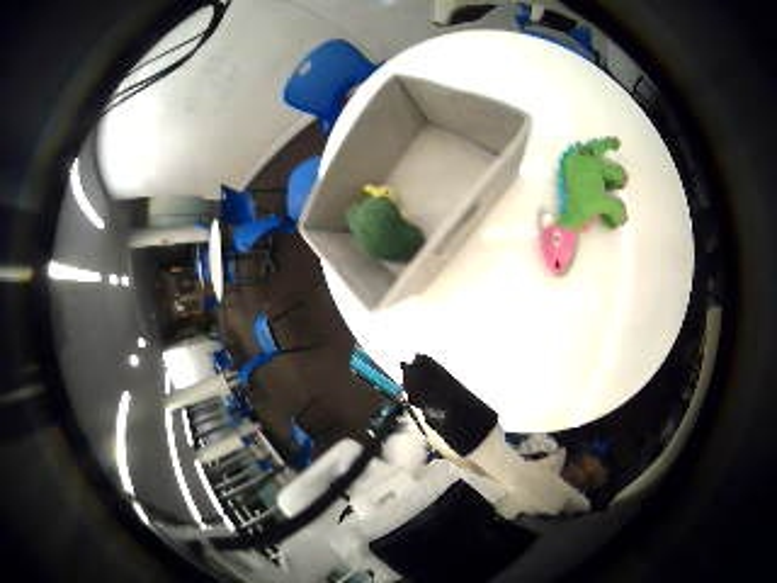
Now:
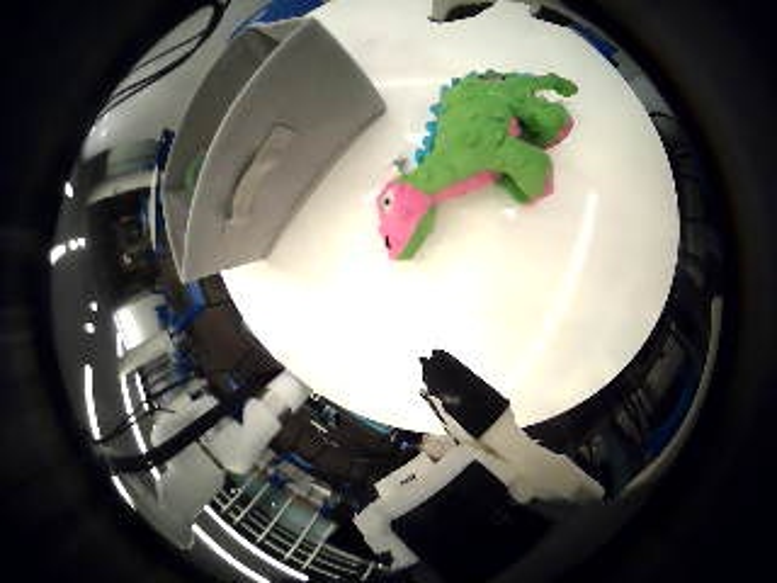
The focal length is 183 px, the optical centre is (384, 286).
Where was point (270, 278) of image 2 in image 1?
[422, 312]
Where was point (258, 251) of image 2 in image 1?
[422, 287]
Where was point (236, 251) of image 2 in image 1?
[417, 286]
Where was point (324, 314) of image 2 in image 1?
[485, 336]
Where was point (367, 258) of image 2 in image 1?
[527, 281]
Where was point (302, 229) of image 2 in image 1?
[464, 266]
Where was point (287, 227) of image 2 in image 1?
[447, 265]
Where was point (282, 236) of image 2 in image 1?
[441, 274]
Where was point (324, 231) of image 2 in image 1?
[487, 265]
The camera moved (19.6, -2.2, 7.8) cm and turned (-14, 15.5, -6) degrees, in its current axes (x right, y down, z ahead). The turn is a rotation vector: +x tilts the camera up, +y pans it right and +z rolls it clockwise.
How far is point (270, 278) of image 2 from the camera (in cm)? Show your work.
Same point in image 1: (422, 312)
Lens distortion: too large to triangulate
Depth by eye: about 32.2 cm
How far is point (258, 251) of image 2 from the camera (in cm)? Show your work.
Same point in image 1: (422, 287)
Lens distortion: too large to triangulate
Depth by eye: about 27.0 cm
